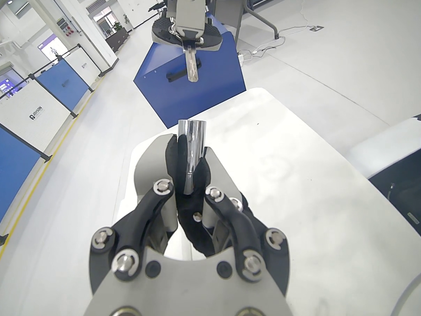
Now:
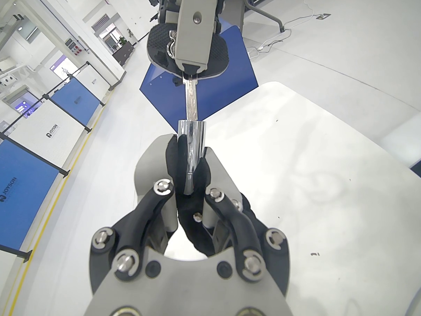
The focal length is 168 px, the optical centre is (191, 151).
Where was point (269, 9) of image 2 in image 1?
[267, 15]
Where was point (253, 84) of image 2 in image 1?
[241, 87]
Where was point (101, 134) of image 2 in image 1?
[88, 121]
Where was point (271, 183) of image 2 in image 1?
[246, 178]
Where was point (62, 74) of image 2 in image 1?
[51, 55]
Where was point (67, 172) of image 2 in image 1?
[49, 157]
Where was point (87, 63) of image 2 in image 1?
[78, 45]
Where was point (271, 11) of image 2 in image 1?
[268, 17]
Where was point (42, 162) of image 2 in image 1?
[23, 145]
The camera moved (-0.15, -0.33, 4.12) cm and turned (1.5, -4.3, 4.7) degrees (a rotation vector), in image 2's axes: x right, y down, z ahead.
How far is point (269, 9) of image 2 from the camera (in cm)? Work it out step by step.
In image 1: (267, 15)
Lens distortion: too large to triangulate
Depth by eye ≈ 274.5 cm
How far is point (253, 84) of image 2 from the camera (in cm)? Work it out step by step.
In image 1: (241, 87)
Lens distortion: small
With the camera's turn undone = (241, 87) rotated by (-1.5, 4.3, -4.7) degrees = (249, 86)
Parallax in x = 249 − 253 = -4 px, too small to triangulate
Depth by eye ≈ 63.6 cm
